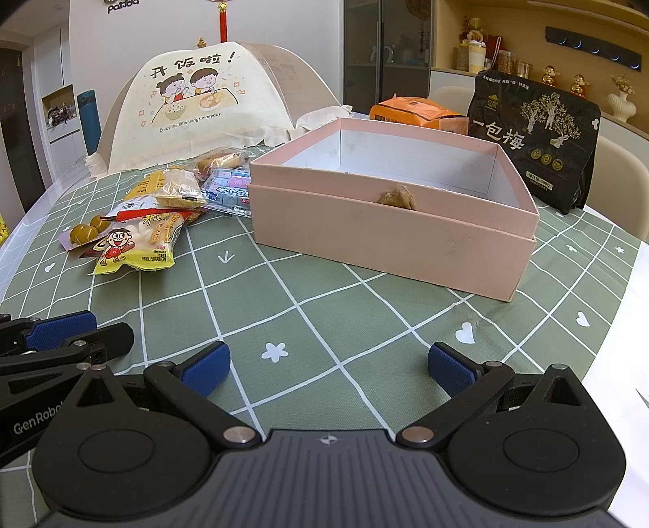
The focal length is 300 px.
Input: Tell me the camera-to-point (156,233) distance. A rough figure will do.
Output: about 20 centimetres
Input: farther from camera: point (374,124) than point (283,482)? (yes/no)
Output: yes
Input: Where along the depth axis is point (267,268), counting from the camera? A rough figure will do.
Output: about 22 centimetres
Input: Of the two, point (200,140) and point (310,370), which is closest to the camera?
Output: point (310,370)
